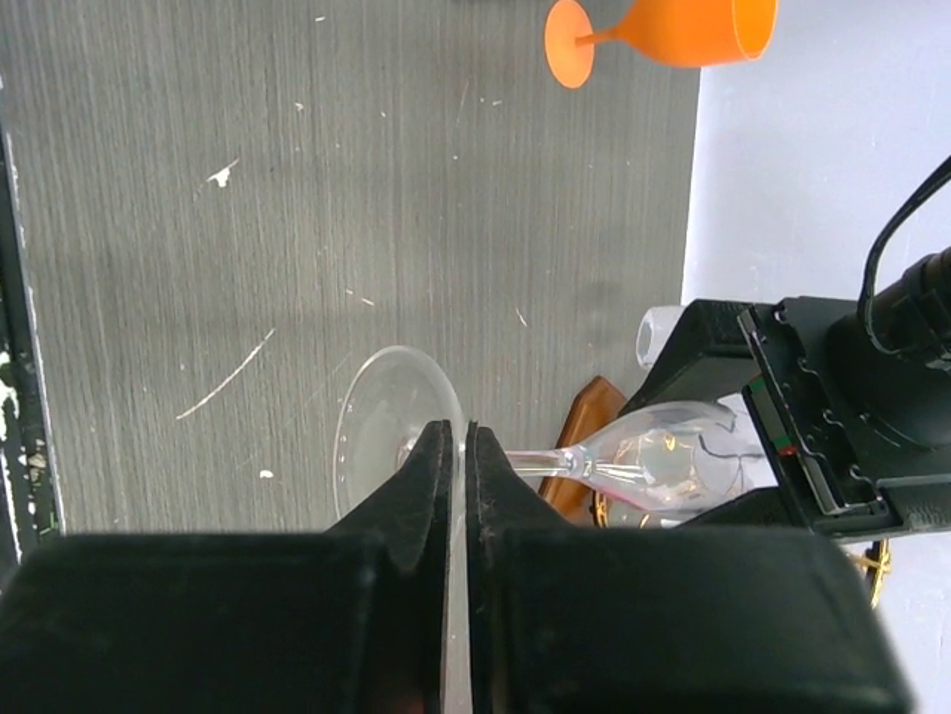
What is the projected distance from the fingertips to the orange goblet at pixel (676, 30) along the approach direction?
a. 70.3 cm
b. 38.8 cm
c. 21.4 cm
b

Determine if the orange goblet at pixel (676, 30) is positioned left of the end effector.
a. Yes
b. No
b

